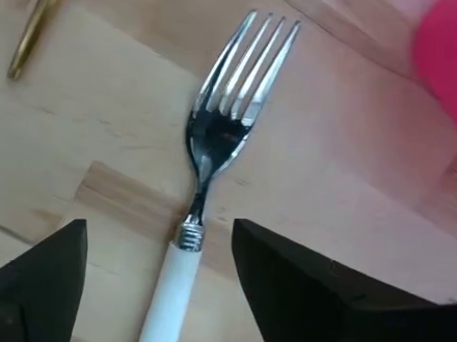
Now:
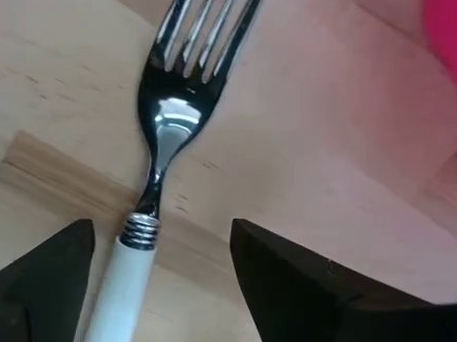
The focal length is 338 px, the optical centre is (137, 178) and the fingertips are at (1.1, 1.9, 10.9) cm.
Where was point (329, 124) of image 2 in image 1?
[341, 149]
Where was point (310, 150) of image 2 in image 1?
[325, 170]
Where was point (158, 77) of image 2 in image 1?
[201, 116]
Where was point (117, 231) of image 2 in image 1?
[170, 237]
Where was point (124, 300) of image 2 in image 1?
[177, 292]
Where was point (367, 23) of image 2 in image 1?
[370, 70]
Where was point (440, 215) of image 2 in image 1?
[440, 219]
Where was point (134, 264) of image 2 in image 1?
[184, 263]
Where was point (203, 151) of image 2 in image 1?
[238, 173]
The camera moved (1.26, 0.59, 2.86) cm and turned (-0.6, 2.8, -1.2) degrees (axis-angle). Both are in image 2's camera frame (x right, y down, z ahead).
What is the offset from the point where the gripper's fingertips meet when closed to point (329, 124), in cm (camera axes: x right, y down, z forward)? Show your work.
Match in image 1: (341, 149)
Lens distortion: small
Corrected for the turn = (341, 149) rotated by (0.6, -2.8, 1.2) degrees = (320, 150)
Disparity in y = 150 - 124 = 26 px
Pixels from centre = 150 - 178 = -28 px
Depth = (focal length · move down - pixels from centre · move ahead) / disparity = (338 · 0.59 - (-28) · 2.86) / 26 = (199.42 - (-80.08)) / 26 = 279.5 / 26 = 10.8 cm
Right of the camera = (x - centre x) · depth / focal length = (329 - 137) · 10.8 / 338 = 6.1 cm
Down from the camera = (y - centre y) · depth / focal length = (124 - 178) · 10.8 / 338 = -1.7 cm
From the fingertips = (right, down, depth) - fingertips = (6.1, -1.7, 10.8) - (1.1, 1.9, 10.9) = (5.0, -3.6, -0.1) cm
Would closing now pinch that exact spot? no
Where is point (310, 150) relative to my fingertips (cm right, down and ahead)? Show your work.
Match in image 1: (325, 170)
Lens distortion: small
Corrected for the turn = (325, 170) rotated by (0.6, -2.8, 1.2) degrees = (304, 170)
Disparity in y = 170 - 150 = 20 px
Pixels from centre = 170 - 178 = -8 px
Depth = (focal length · move down - pixels from centre · move ahead) / disparity = (338 · 0.59 - (-8) · 2.86) / 20 = (199.42 - (-22.88)) / 20 = 222.3 / 20 = 11.1 cm
Right of the camera = (x - centre x) · depth / focal length = (310 - 137) · 11.1 / 338 = 5.7 cm
Down from the camera = (y - centre y) · depth / focal length = (150 - 178) · 11.1 / 338 = -0.9 cm
From the fingertips = (right, down, depth) - fingertips = (5.7, -0.9, 11.1) - (1.1, 1.9, 10.9) = (4.6, -2.8, 0.2) cm
Would closing now pinch that exact spot? no
